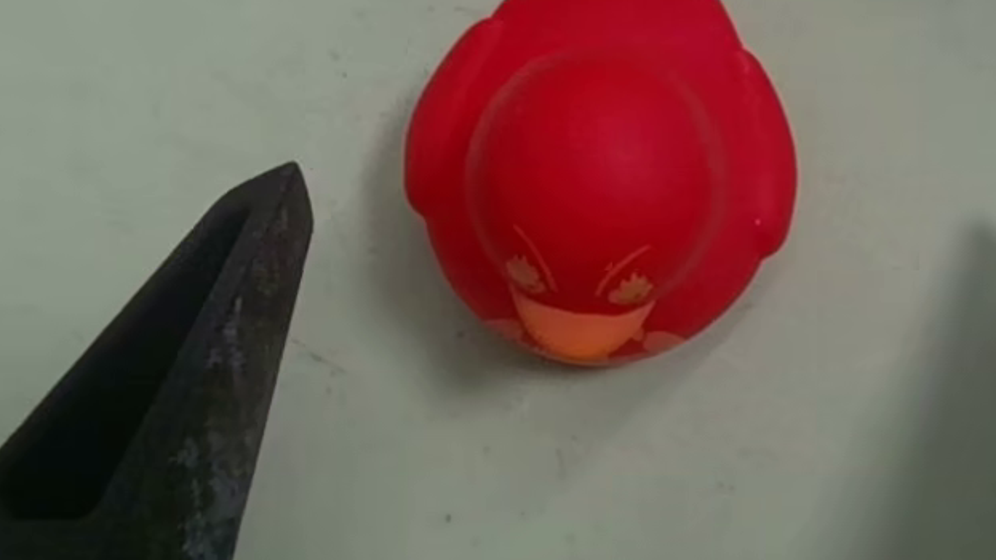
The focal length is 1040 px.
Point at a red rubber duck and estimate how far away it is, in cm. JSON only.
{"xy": [601, 154], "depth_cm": 9.6}
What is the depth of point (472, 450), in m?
0.129
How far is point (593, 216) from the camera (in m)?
0.095
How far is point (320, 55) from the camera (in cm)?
14.4
